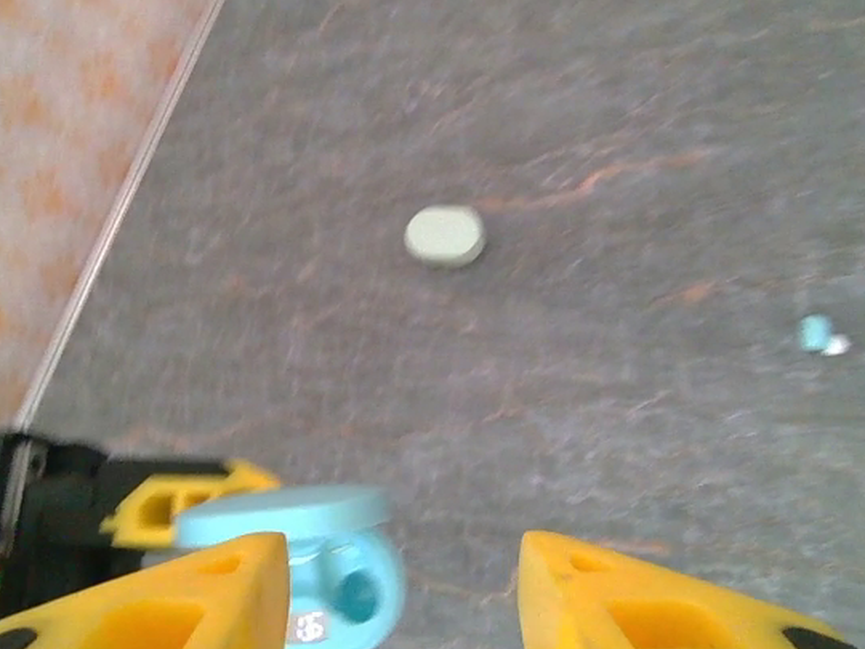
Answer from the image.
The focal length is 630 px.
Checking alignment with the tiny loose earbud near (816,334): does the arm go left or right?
Right.
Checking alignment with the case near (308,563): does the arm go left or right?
Left.
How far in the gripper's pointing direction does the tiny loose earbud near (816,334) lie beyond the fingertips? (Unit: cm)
Still 26.8 centimeters.
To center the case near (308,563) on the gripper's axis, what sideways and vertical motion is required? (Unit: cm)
In the tool frame, pointing the fingers straight at the case near (308,563) calls for a shift of 2.8 centimeters to the left and 7.3 centimeters down.
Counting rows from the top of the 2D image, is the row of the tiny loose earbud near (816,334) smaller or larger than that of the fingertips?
The row number is smaller for the tiny loose earbud near (816,334).
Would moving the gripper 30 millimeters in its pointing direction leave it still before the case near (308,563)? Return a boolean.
True
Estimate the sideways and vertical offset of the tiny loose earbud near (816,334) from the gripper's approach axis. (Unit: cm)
Shift 25.1 centimeters to the right and 9.7 centimeters down.
